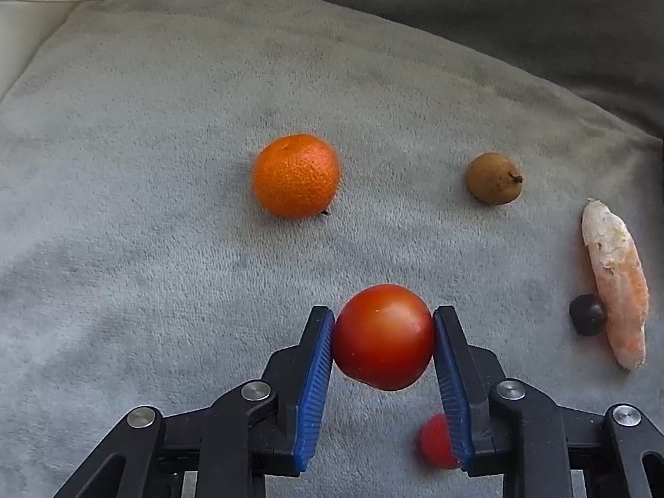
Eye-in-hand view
The real-world width of the brown kiwi-like fruit at (494,181) is close to 1.1 inches.
The red cherry tomato at (434,439) sits 5.4 inches from the camera.
Taking depth into account, the dark round fruit at (588,314) and the brown kiwi-like fruit at (494,181) are 3.5 inches apart.
The dark round fruit at (588,314) has a depth from the camera of 7.2 inches.
